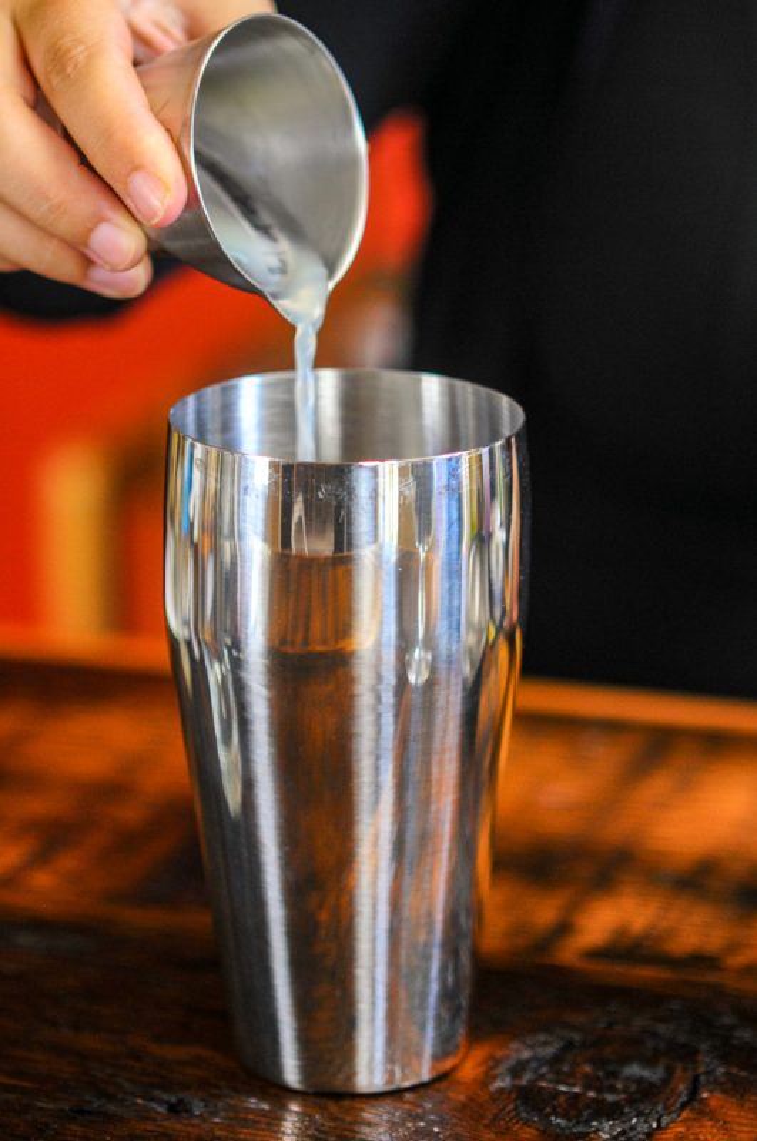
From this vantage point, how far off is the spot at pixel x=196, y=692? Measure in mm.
Roughly 501 mm.

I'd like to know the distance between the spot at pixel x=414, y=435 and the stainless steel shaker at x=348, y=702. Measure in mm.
Roughly 79 mm in a straight line.

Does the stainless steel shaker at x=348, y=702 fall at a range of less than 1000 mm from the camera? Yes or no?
Yes

